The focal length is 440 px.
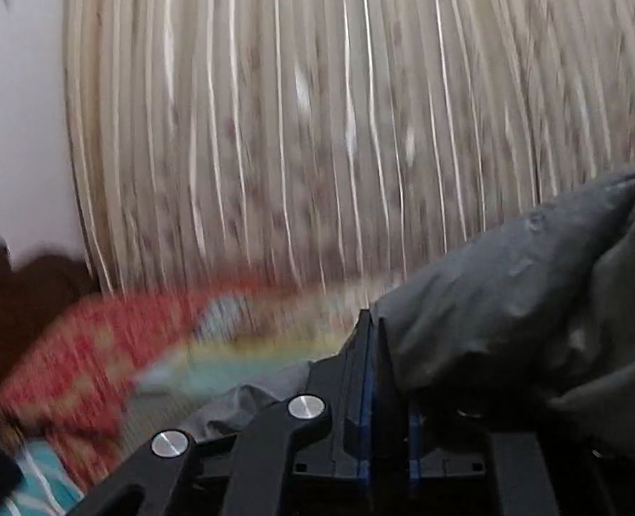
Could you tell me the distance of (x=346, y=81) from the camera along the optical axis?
1.227m

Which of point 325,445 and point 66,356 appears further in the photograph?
point 66,356

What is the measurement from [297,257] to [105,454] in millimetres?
830

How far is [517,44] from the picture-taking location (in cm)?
114.5

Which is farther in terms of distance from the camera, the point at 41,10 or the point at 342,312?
the point at 41,10

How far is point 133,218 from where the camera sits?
140.1cm

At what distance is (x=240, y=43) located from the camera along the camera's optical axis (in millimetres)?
1239

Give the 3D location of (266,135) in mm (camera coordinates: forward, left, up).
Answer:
(1295, 161, 364)

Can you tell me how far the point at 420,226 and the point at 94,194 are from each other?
3.587 ft

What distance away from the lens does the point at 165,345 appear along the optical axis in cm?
86.6

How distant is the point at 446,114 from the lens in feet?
4.037

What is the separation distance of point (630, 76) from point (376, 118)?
895 millimetres

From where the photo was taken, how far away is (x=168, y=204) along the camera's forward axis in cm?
138.3

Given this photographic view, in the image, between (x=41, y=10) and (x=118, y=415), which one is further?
(x=41, y=10)

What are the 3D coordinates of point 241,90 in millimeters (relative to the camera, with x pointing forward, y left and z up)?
(1276, 246, 504)

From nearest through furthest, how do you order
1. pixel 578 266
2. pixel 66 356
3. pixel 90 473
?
pixel 578 266 → pixel 90 473 → pixel 66 356

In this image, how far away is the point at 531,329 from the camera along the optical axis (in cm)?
7.6

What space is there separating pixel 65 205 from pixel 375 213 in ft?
3.424

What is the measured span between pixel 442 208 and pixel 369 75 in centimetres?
46.7

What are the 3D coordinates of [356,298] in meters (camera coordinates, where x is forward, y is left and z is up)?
(0.919, -0.080, -0.085)

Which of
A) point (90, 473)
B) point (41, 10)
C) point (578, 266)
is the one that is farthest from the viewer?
point (41, 10)

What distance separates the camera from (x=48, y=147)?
1.235 metres

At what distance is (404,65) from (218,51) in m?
0.585
